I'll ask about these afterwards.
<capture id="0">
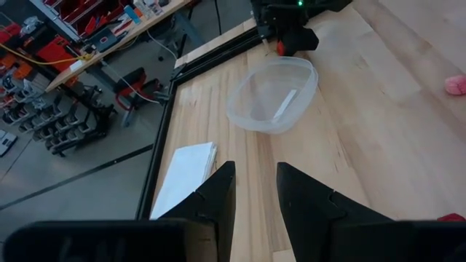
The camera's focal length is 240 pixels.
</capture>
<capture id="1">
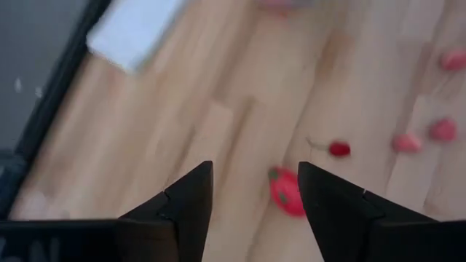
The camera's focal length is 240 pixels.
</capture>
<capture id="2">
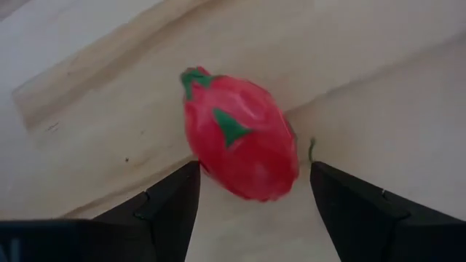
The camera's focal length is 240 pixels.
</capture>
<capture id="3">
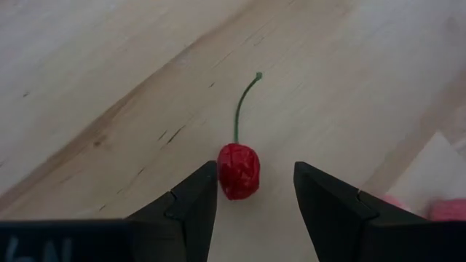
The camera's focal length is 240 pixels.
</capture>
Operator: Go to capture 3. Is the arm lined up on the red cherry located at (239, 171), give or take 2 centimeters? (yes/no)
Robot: yes
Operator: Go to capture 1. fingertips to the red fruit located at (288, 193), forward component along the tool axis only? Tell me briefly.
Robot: Around 14.9 centimeters to go.
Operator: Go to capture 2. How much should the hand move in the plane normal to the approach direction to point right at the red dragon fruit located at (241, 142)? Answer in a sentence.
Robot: Move 0.7 centimeters to the left and 1.8 centimeters up to align with the red dragon fruit located at (241, 142).
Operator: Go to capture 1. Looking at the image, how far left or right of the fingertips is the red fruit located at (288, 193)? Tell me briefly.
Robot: Looks like 5.5 centimeters to the right.
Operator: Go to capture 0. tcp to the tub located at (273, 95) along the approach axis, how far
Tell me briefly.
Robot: Something like 40.4 centimeters.
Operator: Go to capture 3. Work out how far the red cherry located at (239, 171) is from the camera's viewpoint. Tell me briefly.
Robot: Looks like 10.9 centimeters.
